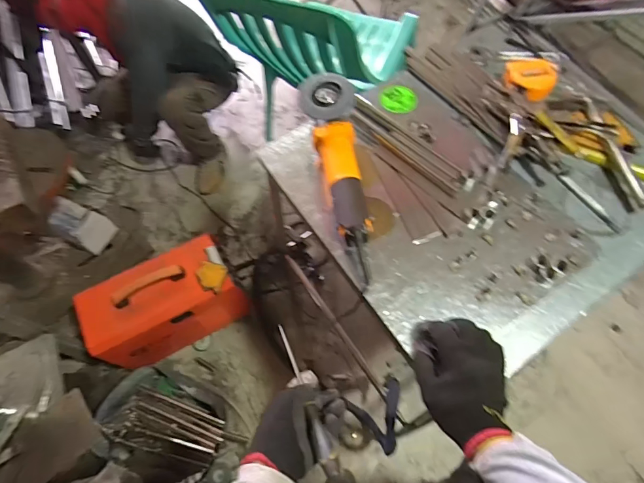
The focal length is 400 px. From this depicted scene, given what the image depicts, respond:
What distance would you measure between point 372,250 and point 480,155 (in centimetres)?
26.8

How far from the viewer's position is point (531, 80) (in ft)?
2.453

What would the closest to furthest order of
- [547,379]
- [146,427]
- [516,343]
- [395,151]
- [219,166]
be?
[516,343] → [395,151] → [146,427] → [547,379] → [219,166]

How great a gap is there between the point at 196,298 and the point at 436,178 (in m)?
0.827

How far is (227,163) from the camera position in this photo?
1941mm

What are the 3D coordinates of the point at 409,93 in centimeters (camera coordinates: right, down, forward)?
(17.2, -29.1, 78.5)

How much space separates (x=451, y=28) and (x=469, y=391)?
241.0cm

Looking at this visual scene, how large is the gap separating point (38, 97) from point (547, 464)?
233.2cm

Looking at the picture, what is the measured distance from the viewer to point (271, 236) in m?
1.674

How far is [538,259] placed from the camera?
24.38 inches

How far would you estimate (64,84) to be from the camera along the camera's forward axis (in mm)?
1910

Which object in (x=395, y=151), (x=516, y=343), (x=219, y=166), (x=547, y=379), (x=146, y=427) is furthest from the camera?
(x=219, y=166)

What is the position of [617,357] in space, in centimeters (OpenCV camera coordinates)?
(105.5, 41.5, 142.3)

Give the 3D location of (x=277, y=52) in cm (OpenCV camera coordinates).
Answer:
(-13.6, -57.6, 121.1)

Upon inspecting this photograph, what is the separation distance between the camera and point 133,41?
1402mm

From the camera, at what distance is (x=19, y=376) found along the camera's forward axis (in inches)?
40.25

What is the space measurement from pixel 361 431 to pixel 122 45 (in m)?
1.573

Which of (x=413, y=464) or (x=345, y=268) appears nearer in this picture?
(x=345, y=268)

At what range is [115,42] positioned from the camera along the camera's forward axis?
55.50 inches

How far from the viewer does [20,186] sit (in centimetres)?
106.3

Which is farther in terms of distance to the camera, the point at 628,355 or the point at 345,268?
the point at 628,355

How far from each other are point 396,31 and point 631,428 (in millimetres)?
1580

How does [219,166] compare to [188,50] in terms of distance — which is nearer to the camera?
[188,50]
